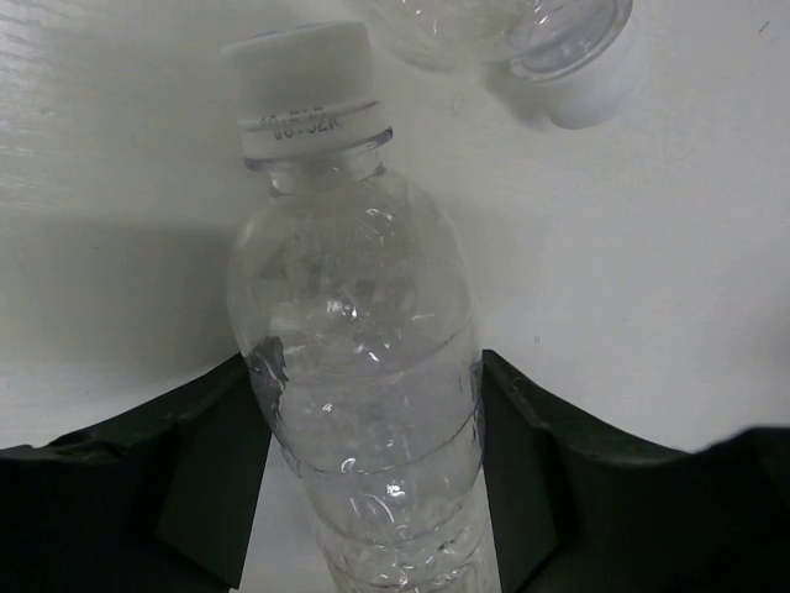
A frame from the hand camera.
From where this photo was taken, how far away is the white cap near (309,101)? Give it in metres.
around 0.108 m

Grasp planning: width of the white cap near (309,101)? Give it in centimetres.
around 3.4 cm

